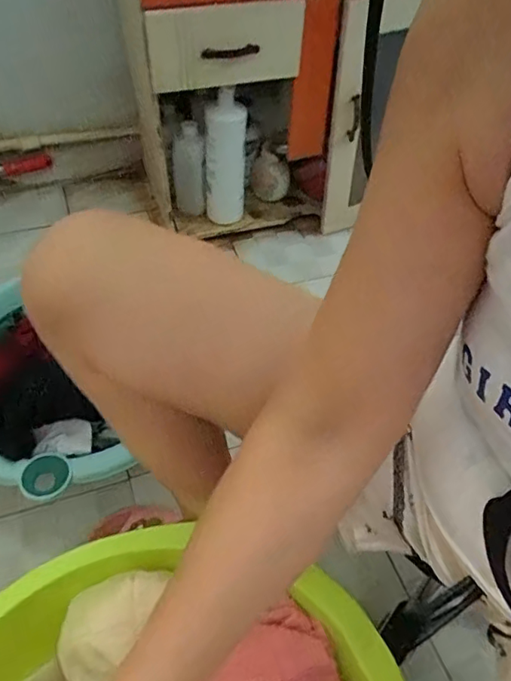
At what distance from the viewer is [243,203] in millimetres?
1048

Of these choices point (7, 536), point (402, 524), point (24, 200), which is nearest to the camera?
point (402, 524)

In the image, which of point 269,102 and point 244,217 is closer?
point 269,102

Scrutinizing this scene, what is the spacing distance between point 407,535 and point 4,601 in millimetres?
364

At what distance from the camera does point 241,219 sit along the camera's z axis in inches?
41.94

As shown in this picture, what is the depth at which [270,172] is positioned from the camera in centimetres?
102.1

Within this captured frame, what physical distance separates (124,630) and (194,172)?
0.725m

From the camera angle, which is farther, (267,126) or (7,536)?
(267,126)

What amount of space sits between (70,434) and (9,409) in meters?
0.093

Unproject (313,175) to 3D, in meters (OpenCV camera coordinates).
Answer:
(0.112, -0.316, 1.036)

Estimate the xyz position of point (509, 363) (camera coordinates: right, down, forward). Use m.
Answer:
(0.120, 0.011, 0.257)

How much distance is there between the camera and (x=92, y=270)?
0.391 m

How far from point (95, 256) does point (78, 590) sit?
34.5cm

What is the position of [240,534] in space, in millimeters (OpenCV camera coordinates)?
(-9, 114, 321)

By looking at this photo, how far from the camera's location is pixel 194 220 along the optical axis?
3.374 ft

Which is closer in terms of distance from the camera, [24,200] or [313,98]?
[313,98]

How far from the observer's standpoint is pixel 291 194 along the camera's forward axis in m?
1.068

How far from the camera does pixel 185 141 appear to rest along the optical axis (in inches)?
35.89

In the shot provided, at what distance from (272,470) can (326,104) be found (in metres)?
0.749

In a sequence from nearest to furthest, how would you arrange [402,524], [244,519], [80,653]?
1. [244,519]
2. [402,524]
3. [80,653]

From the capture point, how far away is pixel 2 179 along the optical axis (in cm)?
102.1

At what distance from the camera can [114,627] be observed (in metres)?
0.503
